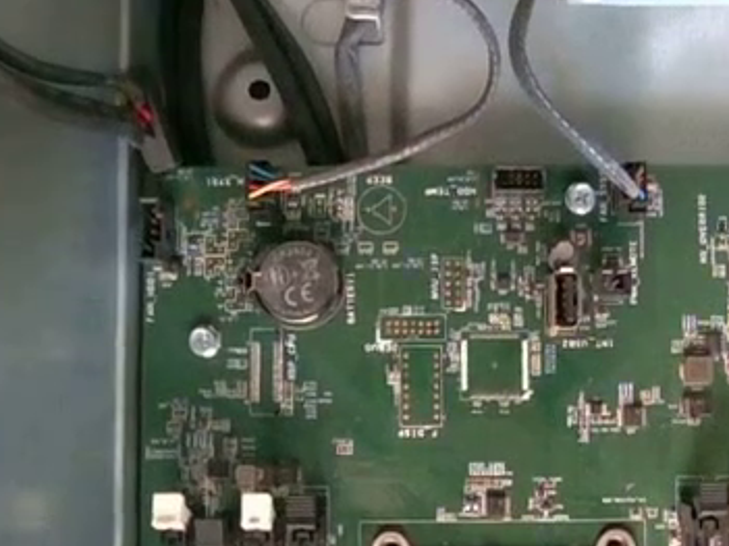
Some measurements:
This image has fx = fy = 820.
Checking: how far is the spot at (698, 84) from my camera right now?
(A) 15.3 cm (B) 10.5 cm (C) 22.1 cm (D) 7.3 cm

C

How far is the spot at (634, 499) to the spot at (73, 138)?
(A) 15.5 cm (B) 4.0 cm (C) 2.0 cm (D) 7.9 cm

A

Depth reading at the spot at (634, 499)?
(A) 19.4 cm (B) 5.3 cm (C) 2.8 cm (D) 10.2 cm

A

